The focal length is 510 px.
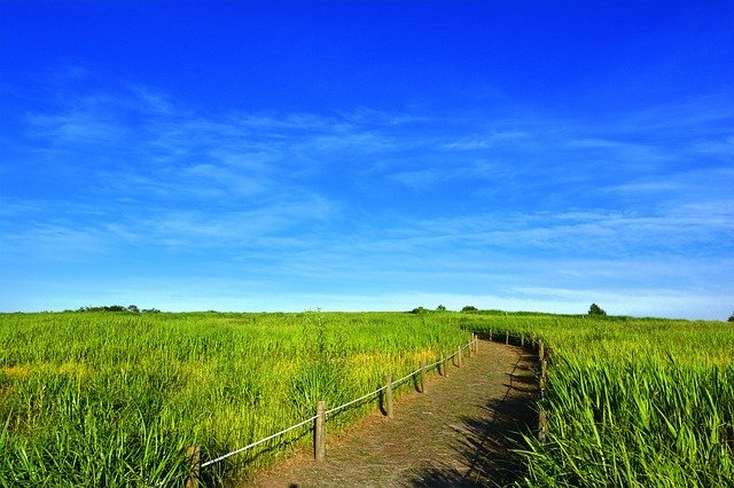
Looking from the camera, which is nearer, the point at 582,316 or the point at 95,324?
the point at 95,324

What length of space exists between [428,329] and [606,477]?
2539 cm

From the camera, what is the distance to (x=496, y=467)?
29.1 ft

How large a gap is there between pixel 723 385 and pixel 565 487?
522cm

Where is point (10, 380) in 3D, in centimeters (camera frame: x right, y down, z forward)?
(-959, 369, 1366)

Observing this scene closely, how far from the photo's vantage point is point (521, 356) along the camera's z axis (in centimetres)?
2683

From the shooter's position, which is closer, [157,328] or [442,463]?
[442,463]

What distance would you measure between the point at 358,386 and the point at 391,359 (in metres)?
6.01

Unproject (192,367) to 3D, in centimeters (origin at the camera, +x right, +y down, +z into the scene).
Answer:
(-551, 389, 1598)

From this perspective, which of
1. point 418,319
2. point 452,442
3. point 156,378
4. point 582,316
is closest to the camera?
point 452,442

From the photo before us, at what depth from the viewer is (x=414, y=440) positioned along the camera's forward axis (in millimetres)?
10719

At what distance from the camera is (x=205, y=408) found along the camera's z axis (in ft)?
32.9

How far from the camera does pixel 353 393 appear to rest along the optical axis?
12.5 m

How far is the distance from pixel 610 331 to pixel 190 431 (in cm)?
3124

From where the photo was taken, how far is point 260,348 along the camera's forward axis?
65.8 feet

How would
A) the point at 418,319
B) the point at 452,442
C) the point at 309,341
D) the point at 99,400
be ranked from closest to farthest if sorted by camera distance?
the point at 99,400 < the point at 452,442 < the point at 309,341 < the point at 418,319

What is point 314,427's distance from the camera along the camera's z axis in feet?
30.5

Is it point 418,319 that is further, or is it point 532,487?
point 418,319

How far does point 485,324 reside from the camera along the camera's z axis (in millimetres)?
43406

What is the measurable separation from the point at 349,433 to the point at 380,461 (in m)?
1.80

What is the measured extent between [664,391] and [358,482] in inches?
210

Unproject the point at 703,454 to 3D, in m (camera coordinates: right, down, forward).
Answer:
(3.93, 2.46, 5.93)

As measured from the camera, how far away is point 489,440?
1078cm
